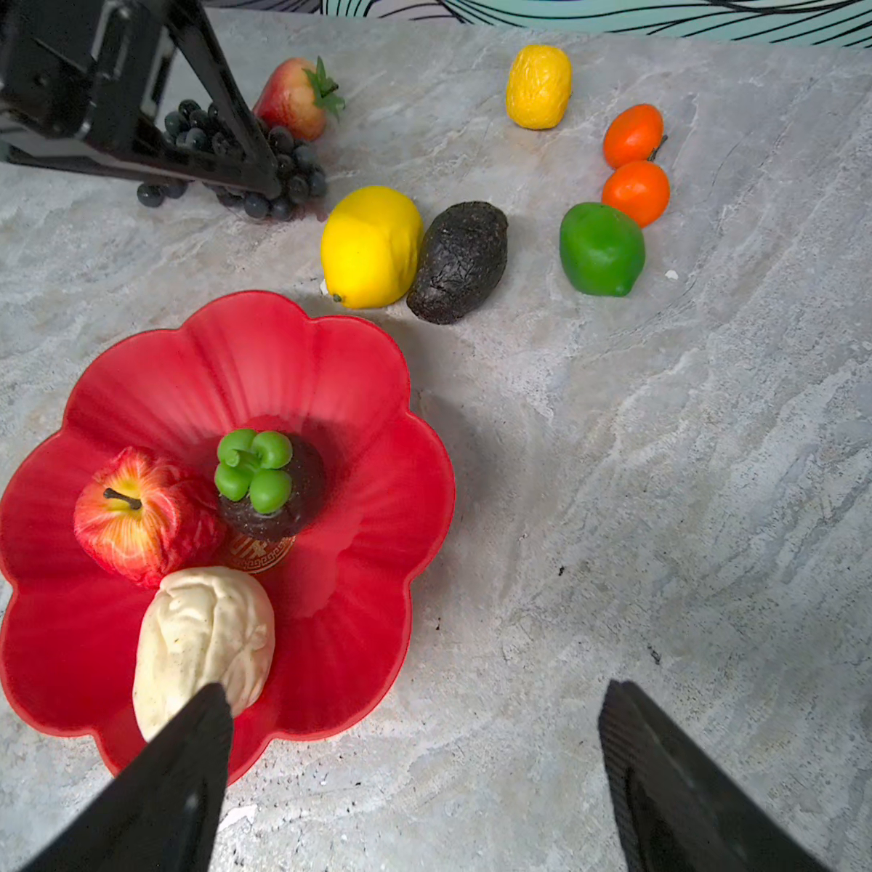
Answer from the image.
Nudge the lemon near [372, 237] a little leftward in the picture: are the red apple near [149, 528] and the lemon then further apart or closer together? Answer: closer together
After a quarter turn clockwise of the image, which of the red apple or the avocado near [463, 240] lies closer to the left edge? Answer: the red apple
With the camera turned upside down around its lens axis, which side of the lemon would the red apple be on, right or left? Answer: right
If a waterline drawn on the image rose steadily from its bottom edge, which of the red apple or the avocado would it reach last? Answer: the avocado
